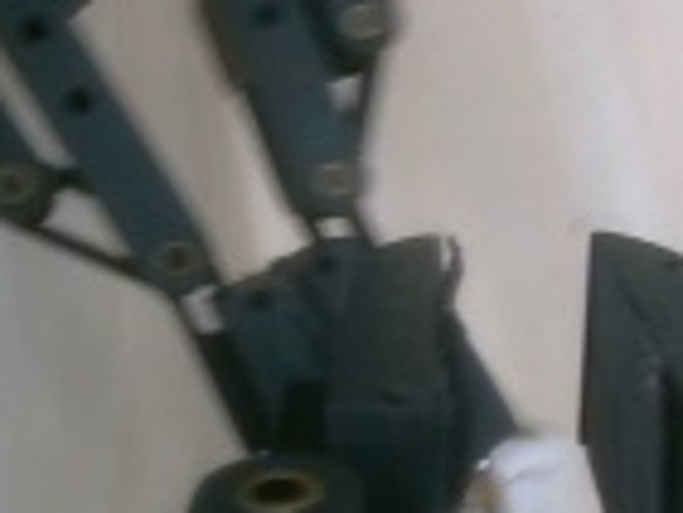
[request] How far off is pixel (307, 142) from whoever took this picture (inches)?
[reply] 6.0
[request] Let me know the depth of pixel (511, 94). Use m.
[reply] 0.273
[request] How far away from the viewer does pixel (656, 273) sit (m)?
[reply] 0.101
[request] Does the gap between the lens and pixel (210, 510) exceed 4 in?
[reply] No
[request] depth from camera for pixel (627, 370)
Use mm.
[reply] 93
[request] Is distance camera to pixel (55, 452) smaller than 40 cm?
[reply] Yes
